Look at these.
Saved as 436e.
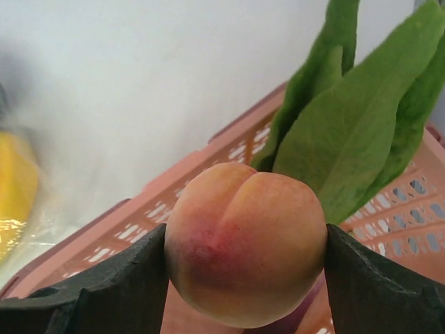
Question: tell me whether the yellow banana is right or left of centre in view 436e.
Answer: left

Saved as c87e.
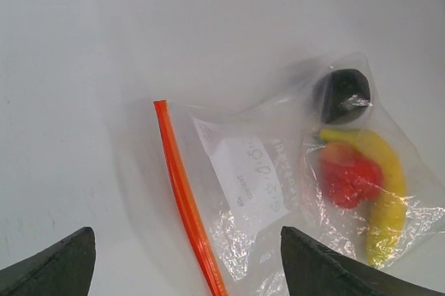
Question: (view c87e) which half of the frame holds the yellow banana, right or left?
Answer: right

